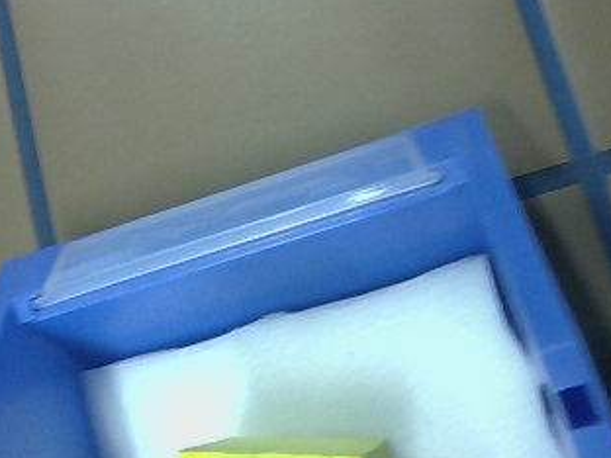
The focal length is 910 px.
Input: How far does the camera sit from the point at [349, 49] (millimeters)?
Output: 400 mm
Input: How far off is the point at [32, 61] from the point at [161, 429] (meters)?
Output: 0.193 m
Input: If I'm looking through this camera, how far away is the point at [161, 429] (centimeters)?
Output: 36.0 cm
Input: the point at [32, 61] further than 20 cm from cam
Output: yep
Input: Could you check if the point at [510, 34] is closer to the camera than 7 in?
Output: nope
